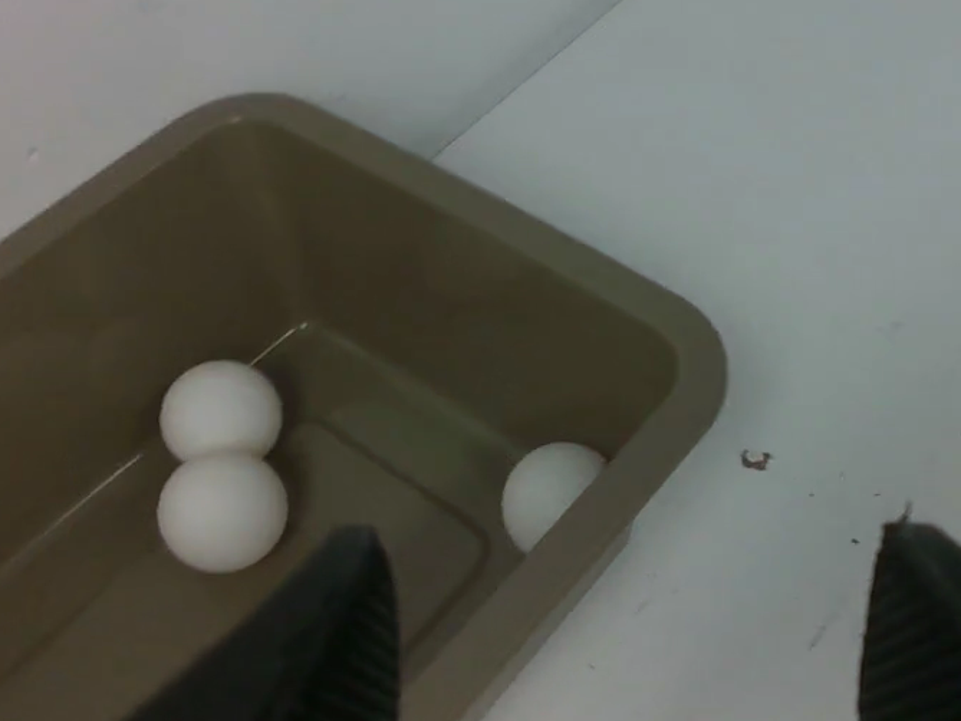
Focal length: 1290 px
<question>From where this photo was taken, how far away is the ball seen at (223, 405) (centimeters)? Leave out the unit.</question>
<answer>44.6</answer>
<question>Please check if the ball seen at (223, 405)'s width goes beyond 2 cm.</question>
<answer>Yes</answer>
